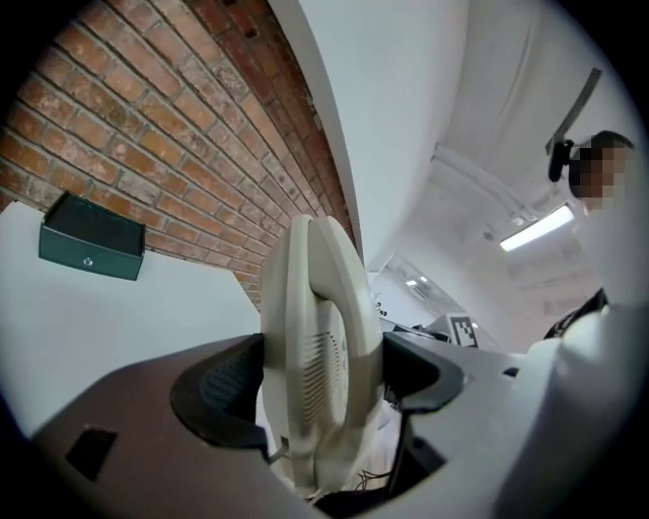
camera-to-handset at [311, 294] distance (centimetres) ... 9.9
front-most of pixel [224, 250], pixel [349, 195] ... pixel [224, 250]
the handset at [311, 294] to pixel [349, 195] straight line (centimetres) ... 80.5
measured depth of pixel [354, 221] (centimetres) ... 110.6
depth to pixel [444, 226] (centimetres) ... 260.3
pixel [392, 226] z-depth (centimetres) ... 210.6
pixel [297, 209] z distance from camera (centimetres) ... 72.1
